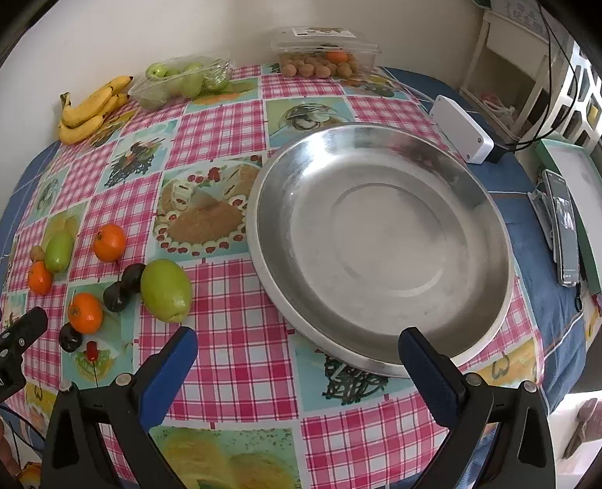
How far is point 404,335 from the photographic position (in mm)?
96

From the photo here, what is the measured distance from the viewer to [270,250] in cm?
16.0

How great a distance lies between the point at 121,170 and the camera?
0.786 feet

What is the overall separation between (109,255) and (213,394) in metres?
0.151

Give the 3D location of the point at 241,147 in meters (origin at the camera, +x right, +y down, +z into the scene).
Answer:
(-0.066, -0.108, 0.243)

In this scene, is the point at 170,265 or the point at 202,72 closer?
the point at 170,265

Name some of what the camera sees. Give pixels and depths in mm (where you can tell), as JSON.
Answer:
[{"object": "phone", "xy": [565, 227]}, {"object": "empty steel bowl", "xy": [379, 243], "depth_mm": 190}, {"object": "white box", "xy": [462, 129], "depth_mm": 241}]

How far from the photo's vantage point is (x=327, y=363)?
14.4 cm

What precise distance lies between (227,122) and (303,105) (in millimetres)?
105

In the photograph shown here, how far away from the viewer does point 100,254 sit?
15.8 centimetres

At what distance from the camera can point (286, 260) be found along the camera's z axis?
0.562ft

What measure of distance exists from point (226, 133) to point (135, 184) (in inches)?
4.95

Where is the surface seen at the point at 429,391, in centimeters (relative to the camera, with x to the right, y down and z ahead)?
(4.9, 5.4, 6.7)

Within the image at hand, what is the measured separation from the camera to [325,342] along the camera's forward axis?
0.398ft

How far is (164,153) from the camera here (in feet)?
0.813

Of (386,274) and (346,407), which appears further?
(386,274)

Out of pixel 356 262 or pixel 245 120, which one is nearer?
pixel 356 262
